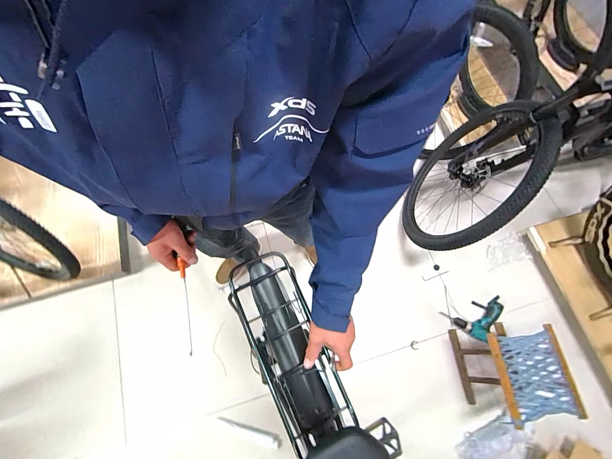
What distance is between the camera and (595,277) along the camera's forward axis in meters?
1.134

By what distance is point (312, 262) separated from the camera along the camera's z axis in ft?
4.262

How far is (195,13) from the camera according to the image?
0.156 meters

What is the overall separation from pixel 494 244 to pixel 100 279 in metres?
1.933

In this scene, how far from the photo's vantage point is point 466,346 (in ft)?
3.838

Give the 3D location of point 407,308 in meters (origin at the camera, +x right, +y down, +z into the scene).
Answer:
(0.478, 0.369, 1.260)

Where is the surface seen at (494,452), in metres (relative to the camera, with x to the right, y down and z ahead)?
(0.703, 0.831, 0.999)

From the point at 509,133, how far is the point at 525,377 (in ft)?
2.805

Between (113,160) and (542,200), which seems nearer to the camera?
(113,160)

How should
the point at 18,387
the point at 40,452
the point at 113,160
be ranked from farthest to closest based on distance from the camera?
1. the point at 18,387
2. the point at 40,452
3. the point at 113,160

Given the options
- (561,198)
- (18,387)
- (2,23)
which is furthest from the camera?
(561,198)

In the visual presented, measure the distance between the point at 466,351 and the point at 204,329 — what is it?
3.853ft

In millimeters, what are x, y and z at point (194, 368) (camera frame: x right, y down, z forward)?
(-491, 613, 1183)

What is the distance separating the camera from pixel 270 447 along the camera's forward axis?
1.059 m

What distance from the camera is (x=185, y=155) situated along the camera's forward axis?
22.9cm

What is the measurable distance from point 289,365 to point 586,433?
4.517 feet

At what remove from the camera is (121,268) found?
1.239 meters

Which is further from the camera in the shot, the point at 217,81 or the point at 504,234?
the point at 504,234

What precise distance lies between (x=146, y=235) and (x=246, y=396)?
0.932 m

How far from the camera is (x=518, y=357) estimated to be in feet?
3.084

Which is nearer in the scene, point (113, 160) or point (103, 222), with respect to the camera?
point (113, 160)

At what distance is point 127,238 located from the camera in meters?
1.323

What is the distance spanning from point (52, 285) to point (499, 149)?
6.541 feet
